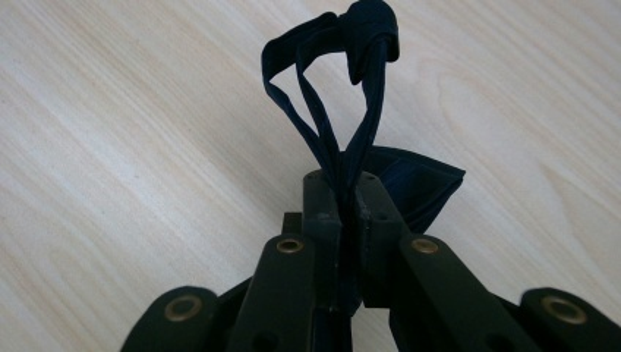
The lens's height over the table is 6.1 in.
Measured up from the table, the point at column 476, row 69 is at 0.0 in.
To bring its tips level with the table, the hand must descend 1.7 in.
